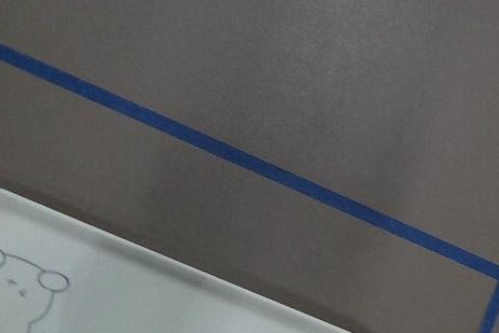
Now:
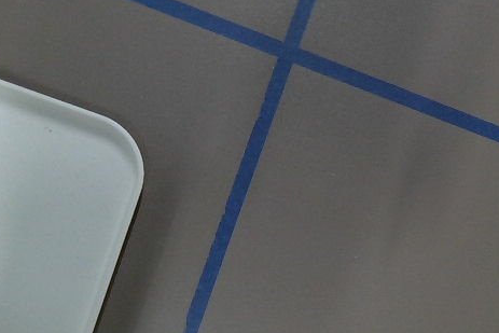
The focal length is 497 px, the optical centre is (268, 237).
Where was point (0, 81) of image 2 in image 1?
[264, 295]
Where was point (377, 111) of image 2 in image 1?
out of view
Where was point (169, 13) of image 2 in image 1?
[408, 238]
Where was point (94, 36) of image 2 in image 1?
[343, 255]
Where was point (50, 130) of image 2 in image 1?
out of view
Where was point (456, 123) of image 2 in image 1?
out of view
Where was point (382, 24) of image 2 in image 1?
out of view
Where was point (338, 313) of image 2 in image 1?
out of view
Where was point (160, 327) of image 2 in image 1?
out of view
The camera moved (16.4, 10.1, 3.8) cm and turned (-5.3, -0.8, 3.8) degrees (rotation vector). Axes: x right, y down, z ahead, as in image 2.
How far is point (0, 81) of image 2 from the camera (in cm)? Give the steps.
Match in image 1: (264, 295)
Lens distortion: small
With the camera's turn undone = (264, 295) rotated by (5.3, 0.8, -3.8) degrees = (273, 249)
Parallax in x = 273 - 0 = 273 px
Pixels from centre = 273 - 268 = 5 px
Depth = (focal length * move right - pixels from centre * move ahead) / parallax = (497 * 16.4 - 5 * 3.8) / 273 = (8150.8 - 19) / 273 = 8131.8 / 273 = 29.8 cm
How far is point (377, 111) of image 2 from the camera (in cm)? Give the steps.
Match in image 1: out of view, so can't triangulate
Depth by eye ~ 32.5 cm
